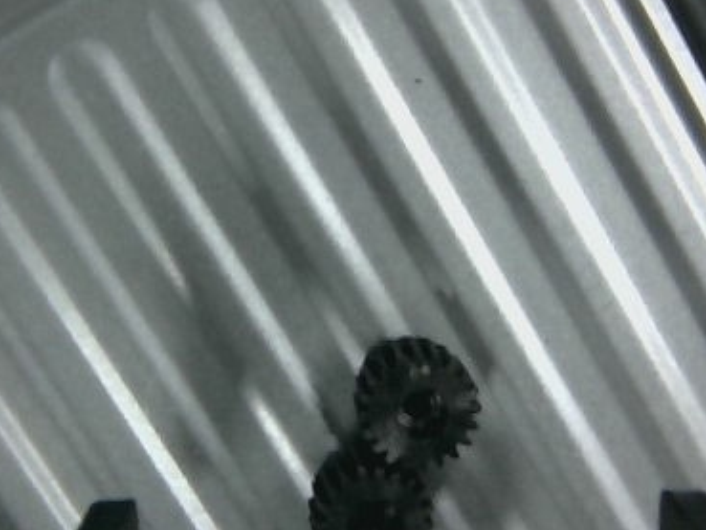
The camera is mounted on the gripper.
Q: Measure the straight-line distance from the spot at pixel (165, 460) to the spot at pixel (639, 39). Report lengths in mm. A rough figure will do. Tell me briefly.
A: The distance is about 118 mm.
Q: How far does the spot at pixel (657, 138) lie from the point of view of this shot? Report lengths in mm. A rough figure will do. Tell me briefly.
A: Approximately 166 mm.
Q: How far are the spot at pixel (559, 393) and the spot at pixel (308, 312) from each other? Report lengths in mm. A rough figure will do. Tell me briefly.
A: 50 mm
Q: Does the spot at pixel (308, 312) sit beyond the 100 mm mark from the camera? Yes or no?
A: yes
